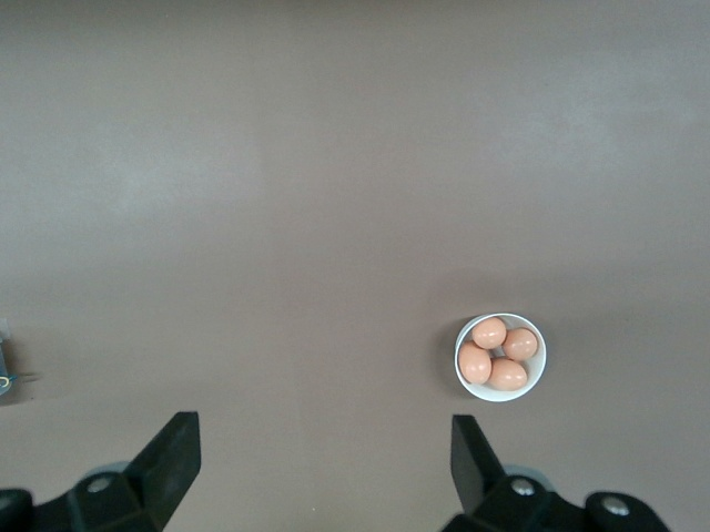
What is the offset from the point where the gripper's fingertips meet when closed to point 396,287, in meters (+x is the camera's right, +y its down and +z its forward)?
(0.063, -0.033, 0.416)

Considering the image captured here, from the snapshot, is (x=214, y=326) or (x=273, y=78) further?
(x=214, y=326)

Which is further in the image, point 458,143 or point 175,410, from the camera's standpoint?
point 175,410

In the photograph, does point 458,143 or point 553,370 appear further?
point 553,370

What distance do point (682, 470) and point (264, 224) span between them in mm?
694

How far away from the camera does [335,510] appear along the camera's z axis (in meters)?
0.62

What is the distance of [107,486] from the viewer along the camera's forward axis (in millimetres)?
105

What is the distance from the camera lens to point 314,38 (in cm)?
53.5

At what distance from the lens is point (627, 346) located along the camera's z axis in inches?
23.41

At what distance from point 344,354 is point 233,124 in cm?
33.6

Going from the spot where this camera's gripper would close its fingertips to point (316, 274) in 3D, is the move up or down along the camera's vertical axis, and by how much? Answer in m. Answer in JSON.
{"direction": "up", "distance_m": 0.051}

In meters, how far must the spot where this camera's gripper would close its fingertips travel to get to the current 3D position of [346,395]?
0.45

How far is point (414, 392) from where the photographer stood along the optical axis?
0.60 m

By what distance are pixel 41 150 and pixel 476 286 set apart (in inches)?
23.47

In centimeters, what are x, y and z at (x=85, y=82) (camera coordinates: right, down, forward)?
(-34.4, -23.5, 53.8)

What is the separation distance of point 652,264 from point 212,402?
63.6cm

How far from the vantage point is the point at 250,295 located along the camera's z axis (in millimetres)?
578

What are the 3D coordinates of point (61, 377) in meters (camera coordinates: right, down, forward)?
(-0.411, 0.152, 0.589)

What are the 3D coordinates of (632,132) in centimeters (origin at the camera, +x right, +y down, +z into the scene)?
(36.0, -17.7, 55.6)

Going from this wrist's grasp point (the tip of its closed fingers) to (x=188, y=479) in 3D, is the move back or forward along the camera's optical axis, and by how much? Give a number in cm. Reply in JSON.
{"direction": "back", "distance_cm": 2.3}

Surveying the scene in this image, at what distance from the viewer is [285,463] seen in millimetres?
611

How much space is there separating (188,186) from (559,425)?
0.61m

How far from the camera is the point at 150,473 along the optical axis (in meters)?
0.11

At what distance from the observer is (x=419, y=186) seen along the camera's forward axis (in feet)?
1.84

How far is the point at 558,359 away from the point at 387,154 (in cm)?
36.8
